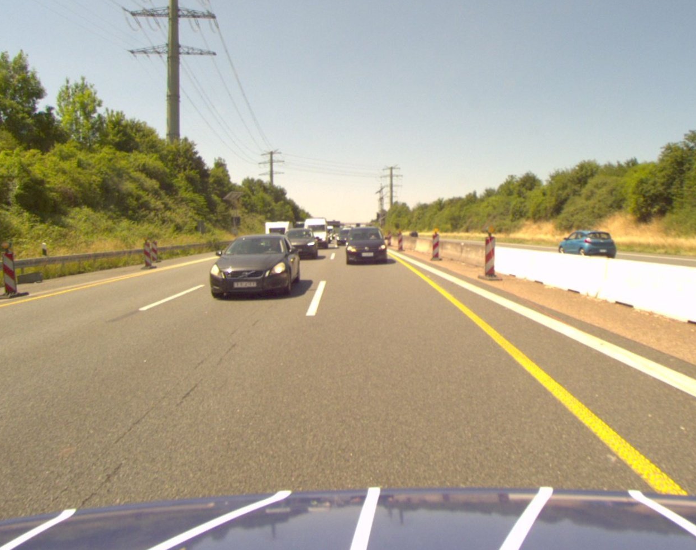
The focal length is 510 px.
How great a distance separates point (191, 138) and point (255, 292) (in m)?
63.6

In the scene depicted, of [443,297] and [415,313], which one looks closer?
[415,313]

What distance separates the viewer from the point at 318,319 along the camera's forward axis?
942cm

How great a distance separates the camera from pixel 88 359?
7232 millimetres

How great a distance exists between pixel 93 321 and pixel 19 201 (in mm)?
20661

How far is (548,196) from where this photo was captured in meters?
70.6

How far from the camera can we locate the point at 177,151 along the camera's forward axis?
66.6 m

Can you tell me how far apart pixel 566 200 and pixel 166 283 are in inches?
2417

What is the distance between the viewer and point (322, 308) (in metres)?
10.8

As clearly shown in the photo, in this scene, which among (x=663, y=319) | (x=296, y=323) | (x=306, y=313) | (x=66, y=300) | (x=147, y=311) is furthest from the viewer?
(x=66, y=300)

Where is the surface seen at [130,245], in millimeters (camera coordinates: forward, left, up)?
(31332, 12974, 1865)

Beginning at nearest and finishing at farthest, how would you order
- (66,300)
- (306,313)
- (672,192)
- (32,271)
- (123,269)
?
(306,313)
(66,300)
(32,271)
(123,269)
(672,192)

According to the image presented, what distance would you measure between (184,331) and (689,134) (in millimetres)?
48428

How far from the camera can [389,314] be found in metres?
9.48

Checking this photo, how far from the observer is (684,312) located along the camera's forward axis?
294 inches

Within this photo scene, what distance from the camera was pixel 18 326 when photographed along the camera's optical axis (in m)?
10.1

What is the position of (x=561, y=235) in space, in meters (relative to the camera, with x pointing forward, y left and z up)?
(58.01, -25.10, 4.77)

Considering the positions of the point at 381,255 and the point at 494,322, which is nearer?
the point at 494,322

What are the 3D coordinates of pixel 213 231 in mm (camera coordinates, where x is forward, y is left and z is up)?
(54647, 14043, 4770)

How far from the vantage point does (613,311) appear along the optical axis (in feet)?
30.1

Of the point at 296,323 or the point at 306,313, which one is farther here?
the point at 306,313

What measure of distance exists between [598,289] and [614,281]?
0.55 meters

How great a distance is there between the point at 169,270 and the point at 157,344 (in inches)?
634
